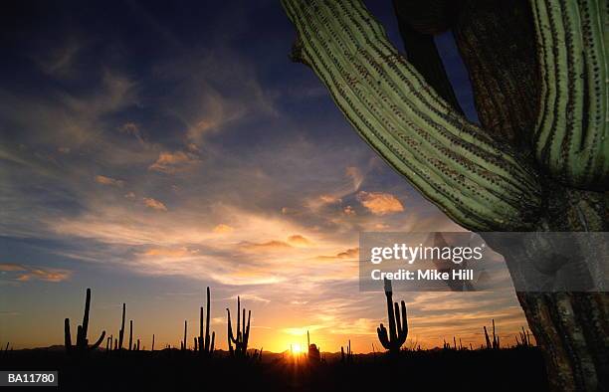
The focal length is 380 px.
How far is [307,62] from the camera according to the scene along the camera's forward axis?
192 cm

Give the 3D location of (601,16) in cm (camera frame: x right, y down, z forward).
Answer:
(93, -56, 119)

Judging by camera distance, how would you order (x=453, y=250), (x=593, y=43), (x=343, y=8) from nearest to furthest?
(x=593, y=43) < (x=343, y=8) < (x=453, y=250)

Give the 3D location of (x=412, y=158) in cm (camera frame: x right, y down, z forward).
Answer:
(44, -15, 155)

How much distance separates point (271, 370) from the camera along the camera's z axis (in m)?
18.2

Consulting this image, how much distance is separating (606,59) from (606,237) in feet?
2.26

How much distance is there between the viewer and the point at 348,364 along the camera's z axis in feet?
60.9

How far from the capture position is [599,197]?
1508mm

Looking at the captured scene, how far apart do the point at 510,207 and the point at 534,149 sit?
24 cm

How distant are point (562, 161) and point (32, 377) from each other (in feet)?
52.4

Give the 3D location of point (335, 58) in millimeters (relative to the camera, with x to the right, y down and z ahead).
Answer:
(144, -633, 1748)

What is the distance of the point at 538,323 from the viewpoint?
5.25 feet

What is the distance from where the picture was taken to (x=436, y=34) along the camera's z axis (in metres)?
2.67

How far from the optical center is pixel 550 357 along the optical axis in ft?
5.19

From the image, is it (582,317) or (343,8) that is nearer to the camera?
(582,317)

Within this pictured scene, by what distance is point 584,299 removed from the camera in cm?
147

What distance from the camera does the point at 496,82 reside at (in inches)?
79.7

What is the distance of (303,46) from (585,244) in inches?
59.5

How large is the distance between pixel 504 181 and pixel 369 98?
63cm

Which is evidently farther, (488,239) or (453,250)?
(453,250)

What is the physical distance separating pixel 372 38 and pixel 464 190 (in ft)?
2.60

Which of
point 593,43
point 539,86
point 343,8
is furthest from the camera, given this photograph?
point 343,8

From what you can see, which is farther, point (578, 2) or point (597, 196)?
point (597, 196)
